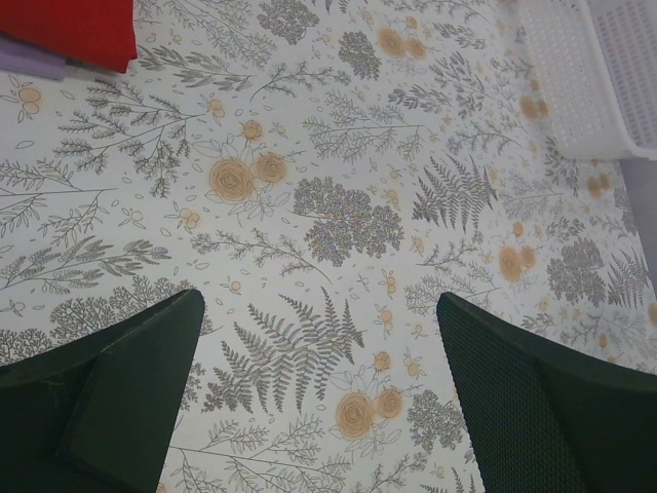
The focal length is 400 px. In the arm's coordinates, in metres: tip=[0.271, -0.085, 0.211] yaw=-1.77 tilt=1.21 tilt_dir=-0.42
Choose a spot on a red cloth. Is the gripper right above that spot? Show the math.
Red cloth: at (92, 31)
Where the gripper would land: (194, 331)
Gap right in the image ≈ -0.101 m
Gap up in the image ≈ 0.205 m
Image right, in the arm's axes = (cos(yaw), sin(yaw)) = (cos(-1.77), sin(-1.77)) = (-0.198, -0.980)
Image up, in the arm's axes = (-sin(yaw), cos(yaw)) = (0.980, -0.198)
Move = gap right · image right + gap up · image up = -0.101 · (-0.198, -0.980) + 0.205 · (0.980, -0.198) = (0.221, 0.058) m
Goal = tip + move = (0.271, -0.085) + (0.221, 0.058) = (0.492, -0.027) m
Length of the move = √(0.221² + 0.058²) = 0.228 m
Lined up (within 0.02 m)? 0.228 ≥ 0.02, so no
